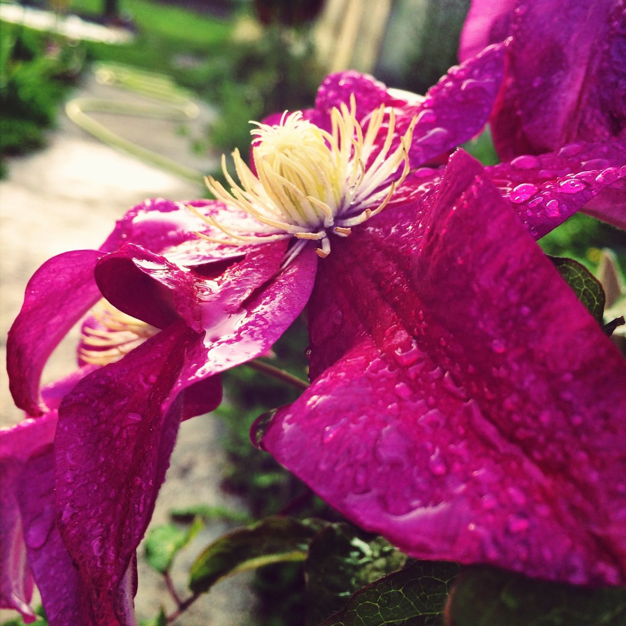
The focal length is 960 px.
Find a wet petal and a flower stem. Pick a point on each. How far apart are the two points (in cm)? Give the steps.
Wet petal: pixel (182, 286), depth ≈ 12.5 cm
Flower stem: pixel (278, 373), depth ≈ 16.0 cm
Offset in the image plane ≈ 1.8 cm
Depth offset = 16.0 - 12.5 = 3.5 cm
Distance = sqrt(offset in the image plane^2 + depth offset^2) = sqrt(1.8^2 + 3.5^2) = 3.9 cm
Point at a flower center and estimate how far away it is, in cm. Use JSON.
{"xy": [315, 177], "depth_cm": 14.7}
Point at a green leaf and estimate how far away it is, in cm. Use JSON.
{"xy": [252, 549], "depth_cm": 17.7}
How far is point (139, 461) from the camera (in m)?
0.119
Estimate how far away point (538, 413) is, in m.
0.104
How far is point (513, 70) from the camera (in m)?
0.150
